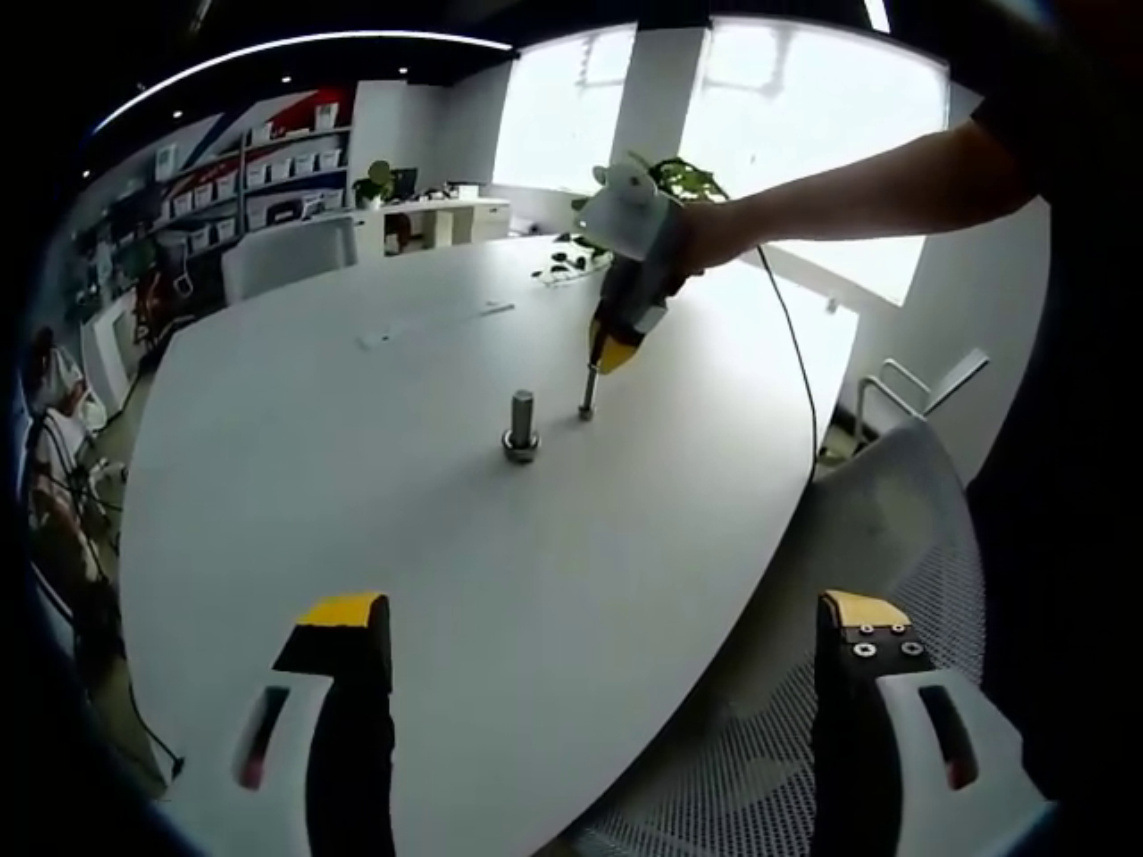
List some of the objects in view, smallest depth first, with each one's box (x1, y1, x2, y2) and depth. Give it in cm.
white desk: [120, 237, 816, 857], 25.6 cm
green potted plant: [352, 161, 395, 211], 233.0 cm
black computer monitor: [393, 168, 418, 202], 277.6 cm

